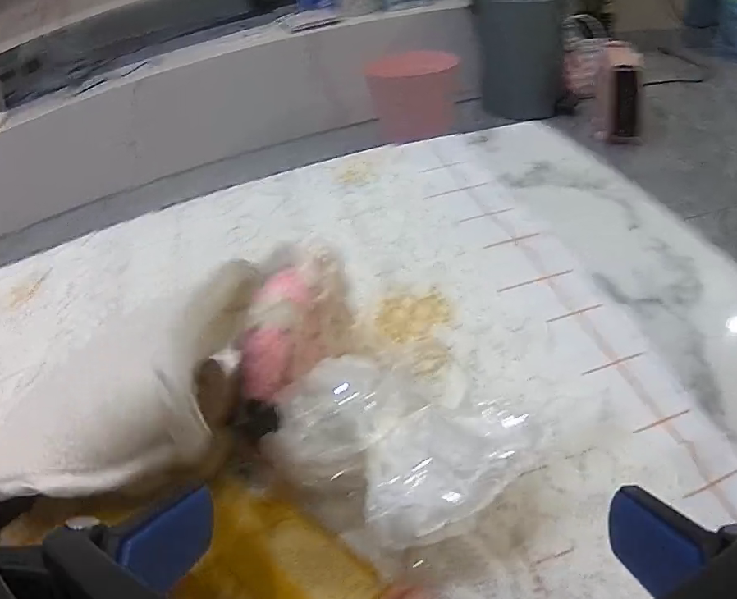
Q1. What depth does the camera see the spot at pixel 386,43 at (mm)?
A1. 1560 mm.

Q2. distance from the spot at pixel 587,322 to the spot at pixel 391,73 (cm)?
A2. 110.7 cm.

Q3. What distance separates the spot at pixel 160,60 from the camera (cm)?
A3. 152.9 cm.

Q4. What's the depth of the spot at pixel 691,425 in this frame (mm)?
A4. 260 mm.

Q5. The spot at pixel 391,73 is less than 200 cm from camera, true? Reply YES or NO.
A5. YES.

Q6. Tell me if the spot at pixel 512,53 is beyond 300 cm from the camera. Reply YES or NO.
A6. NO.

